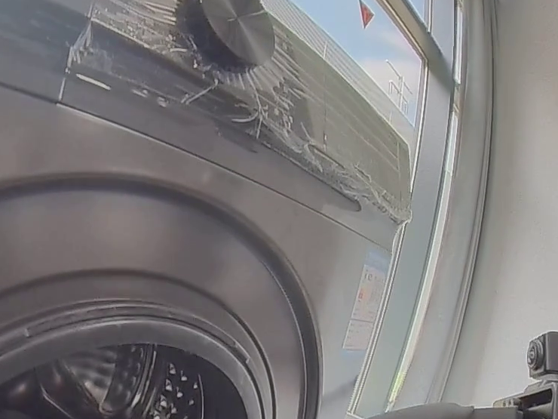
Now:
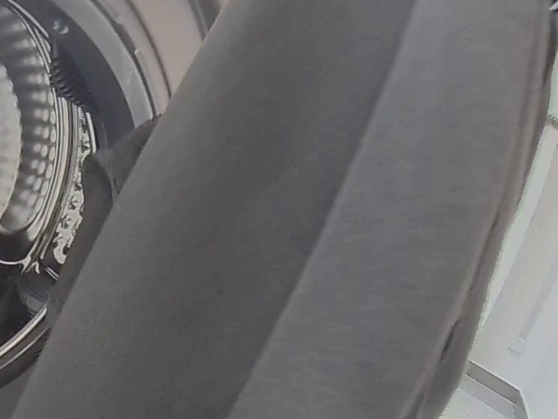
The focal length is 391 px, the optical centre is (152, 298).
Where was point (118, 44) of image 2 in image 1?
[232, 359]
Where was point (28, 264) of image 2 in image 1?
out of view
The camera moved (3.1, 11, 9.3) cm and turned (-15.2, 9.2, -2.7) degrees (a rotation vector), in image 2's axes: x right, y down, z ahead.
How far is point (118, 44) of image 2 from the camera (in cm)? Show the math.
Match in image 1: (232, 359)
Lens distortion: too large to triangulate
Depth by eye ≈ 19.2 cm
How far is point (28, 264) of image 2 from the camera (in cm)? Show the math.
Match in image 1: out of view, so can't triangulate
Depth by eye ≈ 55.5 cm
